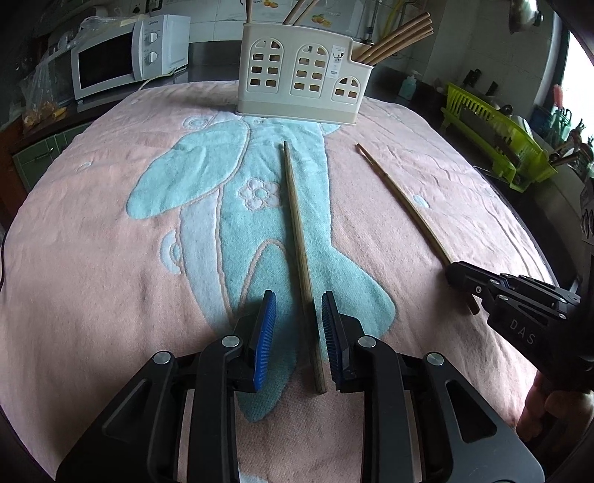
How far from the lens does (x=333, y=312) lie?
0.319 feet

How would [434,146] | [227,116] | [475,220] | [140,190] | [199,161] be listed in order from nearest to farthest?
[140,190]
[199,161]
[475,220]
[227,116]
[434,146]

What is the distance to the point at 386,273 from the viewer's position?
0.516 feet

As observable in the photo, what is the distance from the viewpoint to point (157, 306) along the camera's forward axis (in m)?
0.11

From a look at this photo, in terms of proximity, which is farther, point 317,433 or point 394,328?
point 394,328

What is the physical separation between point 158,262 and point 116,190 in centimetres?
10.4

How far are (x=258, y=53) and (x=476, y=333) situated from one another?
38.7cm

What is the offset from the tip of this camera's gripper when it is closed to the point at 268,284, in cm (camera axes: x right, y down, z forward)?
(-1.9, -0.8, 0.8)

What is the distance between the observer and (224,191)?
0.602ft

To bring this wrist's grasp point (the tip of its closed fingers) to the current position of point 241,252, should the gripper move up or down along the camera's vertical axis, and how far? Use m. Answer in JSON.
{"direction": "up", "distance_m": 0.026}

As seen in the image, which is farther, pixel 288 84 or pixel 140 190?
pixel 288 84

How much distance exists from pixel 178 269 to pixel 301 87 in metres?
0.28

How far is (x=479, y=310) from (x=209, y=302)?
20.8cm

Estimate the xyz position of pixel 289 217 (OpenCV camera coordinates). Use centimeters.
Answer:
(-0.8, -1.8, 17.7)

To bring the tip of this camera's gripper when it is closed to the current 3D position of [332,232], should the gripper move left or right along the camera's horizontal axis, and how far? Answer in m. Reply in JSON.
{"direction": "right", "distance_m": 0.026}

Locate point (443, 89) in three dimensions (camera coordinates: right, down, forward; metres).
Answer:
(0.707, -0.738, 0.775)

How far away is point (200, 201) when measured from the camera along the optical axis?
171mm

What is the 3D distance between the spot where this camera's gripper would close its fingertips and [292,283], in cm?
1.4

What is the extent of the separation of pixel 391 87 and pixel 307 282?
1273 millimetres

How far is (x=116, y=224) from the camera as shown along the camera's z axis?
138 millimetres

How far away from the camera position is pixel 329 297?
0.11m

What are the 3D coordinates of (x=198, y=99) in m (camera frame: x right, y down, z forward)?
(-0.187, -0.260, 0.334)

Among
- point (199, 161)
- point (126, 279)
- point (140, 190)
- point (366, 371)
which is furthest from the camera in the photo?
point (199, 161)

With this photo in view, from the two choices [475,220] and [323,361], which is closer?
[323,361]

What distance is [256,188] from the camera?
0.637 ft

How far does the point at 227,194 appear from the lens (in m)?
0.18

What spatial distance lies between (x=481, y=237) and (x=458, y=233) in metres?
0.05
